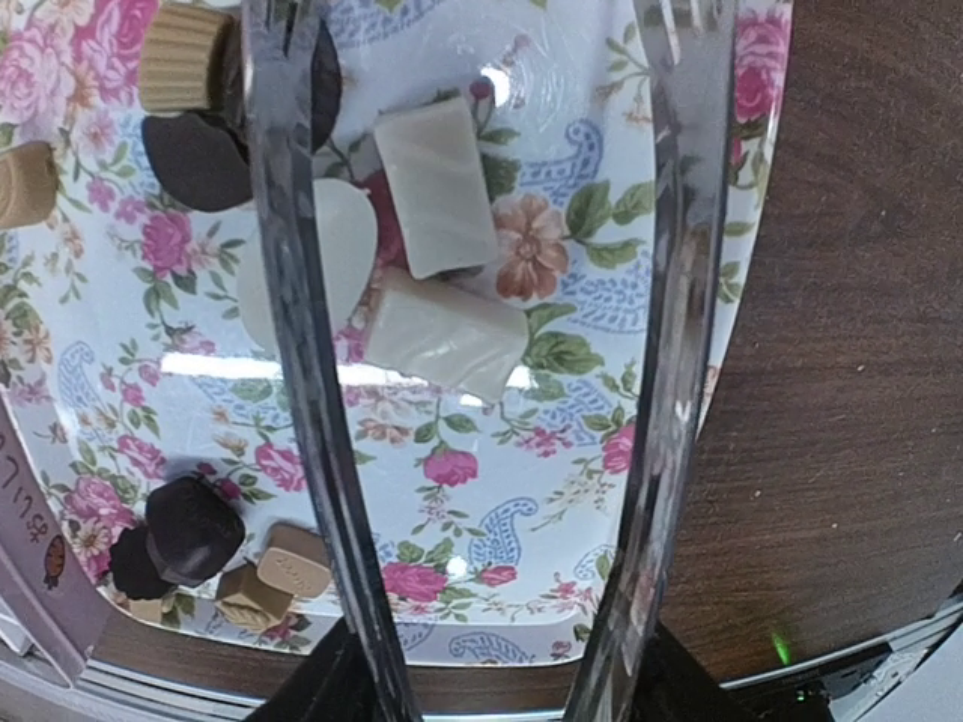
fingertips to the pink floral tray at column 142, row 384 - 0.119 m
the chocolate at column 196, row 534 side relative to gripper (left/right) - Left
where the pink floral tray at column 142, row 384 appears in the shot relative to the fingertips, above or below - Above
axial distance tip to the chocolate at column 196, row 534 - 0.033 m
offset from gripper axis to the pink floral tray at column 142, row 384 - 0.104 m left / 0.028 m up
